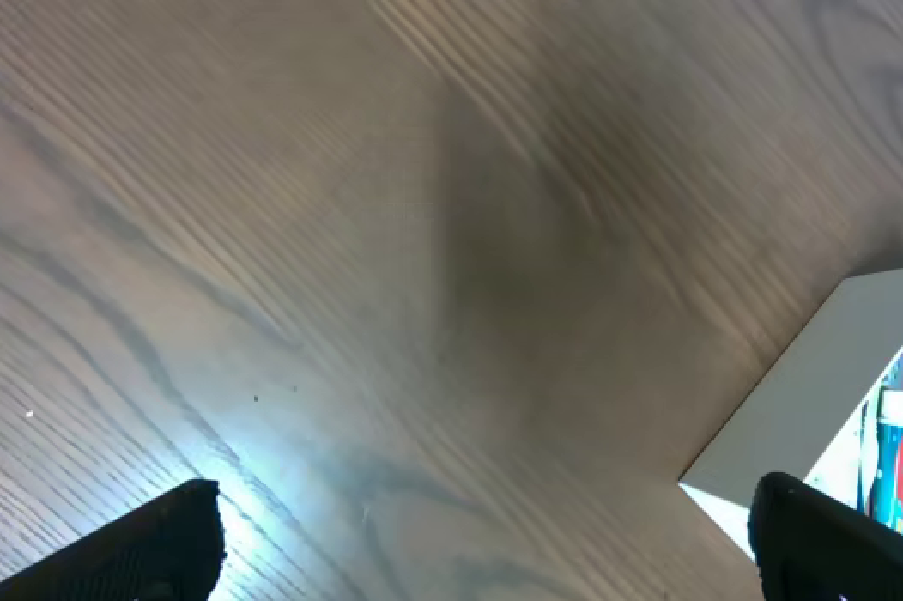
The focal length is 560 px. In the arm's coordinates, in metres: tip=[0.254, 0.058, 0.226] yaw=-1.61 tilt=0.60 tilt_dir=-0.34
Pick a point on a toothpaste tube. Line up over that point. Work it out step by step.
Toothpaste tube: pixel (893, 486)
Where the gripper would land: (391, 411)
Error right in the picture ≈ 0.327 m
Error up in the picture ≈ -0.049 m
Picture right, in the arm's axes = (cos(yaw), sin(yaw)) = (cos(-1.61), sin(-1.61)) = (-0.039, -0.999)
Picture up, in the arm's axes = (-sin(yaw), cos(yaw)) = (0.999, -0.039)
Move = error right × picture right + error up × picture up = 0.327 × (-0.039, -0.999) + (-0.049) × (0.999, -0.039) = (-0.062, -0.325) m
Goal = tip + move = (0.254, 0.058) + (-0.062, -0.325) = (0.192, -0.267) m
Length of the move = √((-0.062)² + (-0.325)²) = 0.331 m
Lined up before the move (within 0.02 m)? 0.331 ≥ 0.02, so no
